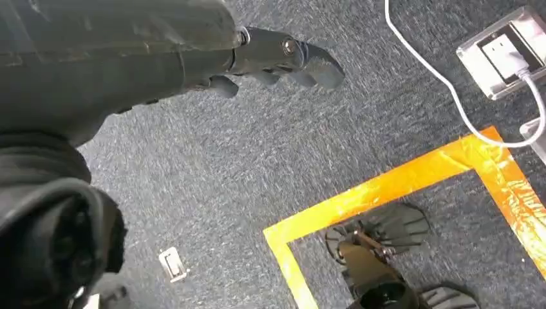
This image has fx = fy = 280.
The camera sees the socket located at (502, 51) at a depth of 496 mm.
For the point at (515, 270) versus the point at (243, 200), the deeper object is the point at (243, 200).
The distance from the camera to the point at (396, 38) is 584 mm.
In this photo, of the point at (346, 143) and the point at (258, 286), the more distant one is the point at (258, 286).
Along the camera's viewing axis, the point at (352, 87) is 638 mm out.
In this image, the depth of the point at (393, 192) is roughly 614 mm.
